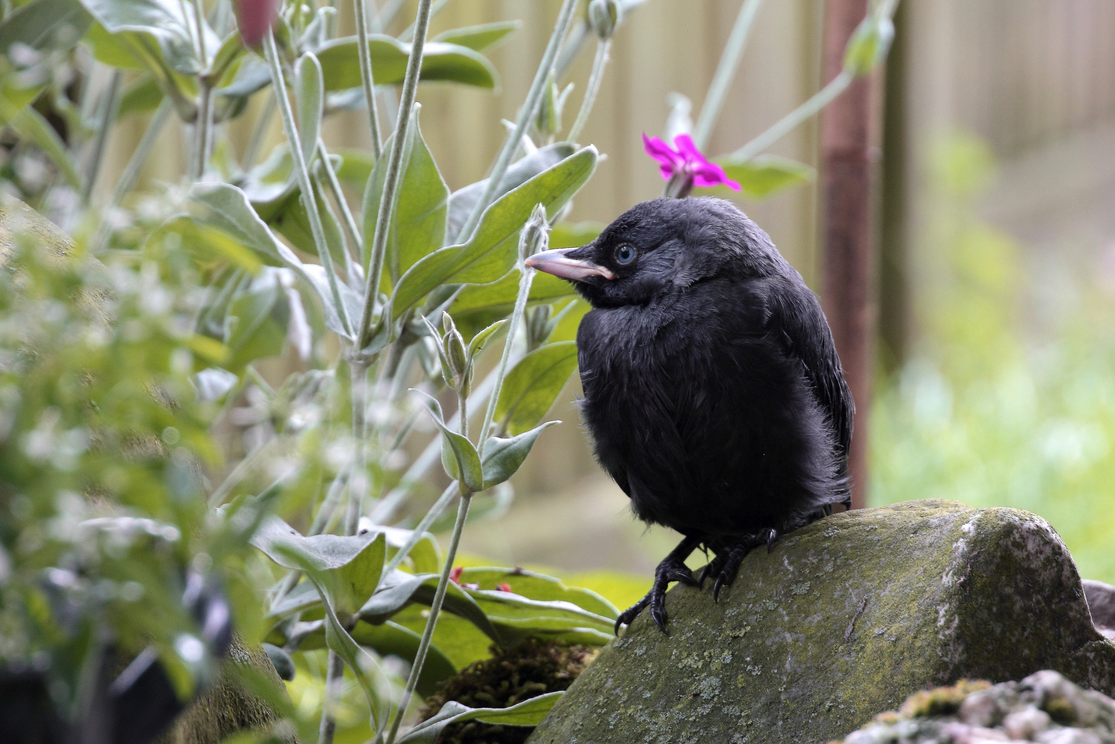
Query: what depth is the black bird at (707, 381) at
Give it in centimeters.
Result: 73.1
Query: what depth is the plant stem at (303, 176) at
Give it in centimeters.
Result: 69.9
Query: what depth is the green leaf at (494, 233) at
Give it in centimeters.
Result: 68.8
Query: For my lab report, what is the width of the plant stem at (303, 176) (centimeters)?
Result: 0.4
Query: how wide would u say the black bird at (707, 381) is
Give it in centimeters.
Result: 12.9
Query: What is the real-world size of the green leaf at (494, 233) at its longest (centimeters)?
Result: 11.6
